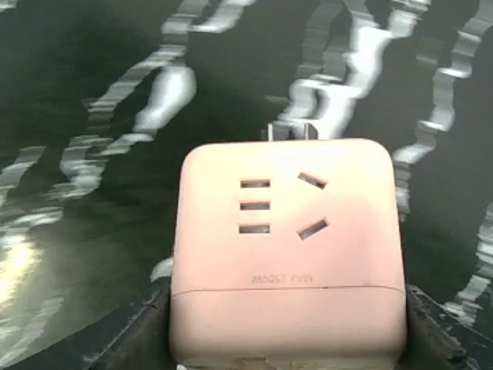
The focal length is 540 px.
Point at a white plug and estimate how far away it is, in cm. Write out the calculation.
Position in the image: (287, 304)
Endpoints: (173, 267), (402, 267)
Size in the image = 402 - 173 = 229 px
True size ≈ 5.5 cm
Distance from the camera = focal length · true size / size in the image = 540 · 5.5 / 229 = 13.0 cm
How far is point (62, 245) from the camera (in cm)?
17.9
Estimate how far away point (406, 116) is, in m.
0.21
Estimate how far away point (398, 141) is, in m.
0.21
